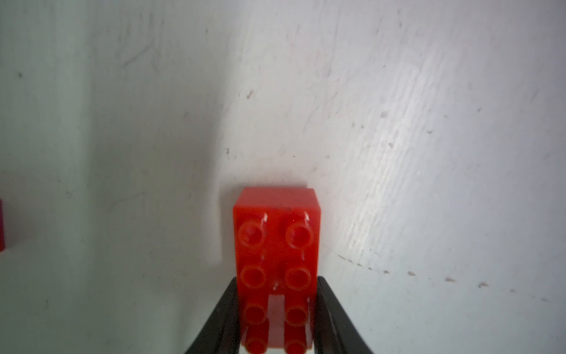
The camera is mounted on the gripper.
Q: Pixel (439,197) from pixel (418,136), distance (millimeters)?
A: 28 mm
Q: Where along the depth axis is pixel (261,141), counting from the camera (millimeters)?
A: 89 mm
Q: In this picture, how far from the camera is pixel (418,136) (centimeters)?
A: 8.3 cm
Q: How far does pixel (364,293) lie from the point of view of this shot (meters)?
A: 0.103 m
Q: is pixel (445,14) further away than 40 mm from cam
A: yes
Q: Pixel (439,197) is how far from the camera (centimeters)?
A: 8.9 cm
